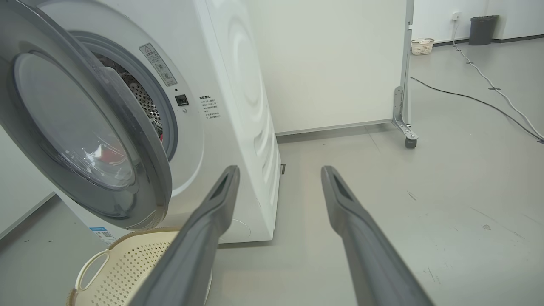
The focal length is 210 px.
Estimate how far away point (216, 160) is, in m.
0.446
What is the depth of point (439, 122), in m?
0.998
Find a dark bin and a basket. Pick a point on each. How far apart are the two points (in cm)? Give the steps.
Dark bin: pixel (482, 24), depth ≈ 203.7 cm
Basket: pixel (422, 43), depth ≈ 207.6 cm
Difference in the image plane ≈ 70.1 cm
Depth difference = 207.6 − 203.7 = 3.9 cm
Straight-line distance = √(difference in the image plane² + depth difference²) = √(70.1² + 3.9²) = 70.2 cm
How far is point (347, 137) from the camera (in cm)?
104.6
